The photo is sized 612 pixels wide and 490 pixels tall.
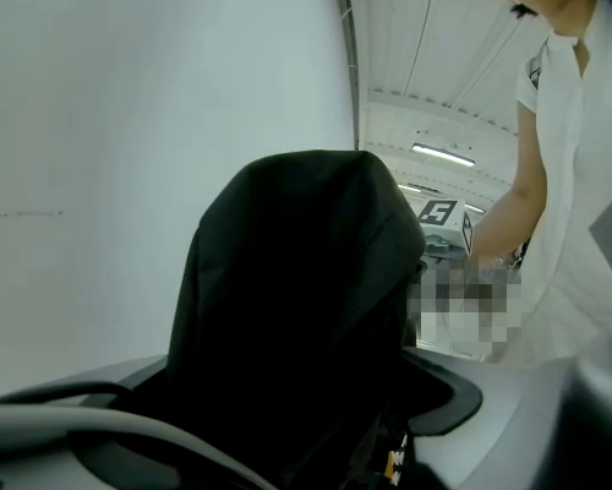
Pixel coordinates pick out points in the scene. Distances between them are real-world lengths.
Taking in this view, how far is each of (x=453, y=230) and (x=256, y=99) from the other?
0.505 m

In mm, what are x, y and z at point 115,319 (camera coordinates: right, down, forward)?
(-262, 97, 165)

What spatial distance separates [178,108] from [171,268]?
0.266 m

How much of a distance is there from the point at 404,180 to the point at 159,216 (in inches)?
274.94

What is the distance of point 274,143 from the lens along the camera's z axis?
548mm

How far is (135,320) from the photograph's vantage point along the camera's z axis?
197mm

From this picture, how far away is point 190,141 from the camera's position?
258 millimetres

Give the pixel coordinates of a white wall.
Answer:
[75, 136]

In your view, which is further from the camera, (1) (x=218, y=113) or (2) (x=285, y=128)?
(2) (x=285, y=128)

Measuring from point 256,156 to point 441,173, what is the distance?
18.293 ft

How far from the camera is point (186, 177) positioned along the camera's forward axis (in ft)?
0.878

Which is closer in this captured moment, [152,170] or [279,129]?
[152,170]

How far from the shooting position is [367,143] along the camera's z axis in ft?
13.250

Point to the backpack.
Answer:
(294,295)

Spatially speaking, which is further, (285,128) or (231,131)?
(285,128)

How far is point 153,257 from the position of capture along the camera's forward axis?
8.99 inches

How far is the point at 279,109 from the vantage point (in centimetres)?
52.6

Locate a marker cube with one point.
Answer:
(441,212)

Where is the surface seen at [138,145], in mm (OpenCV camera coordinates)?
(-215, -141, 175)

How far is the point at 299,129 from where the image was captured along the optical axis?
71.7 cm
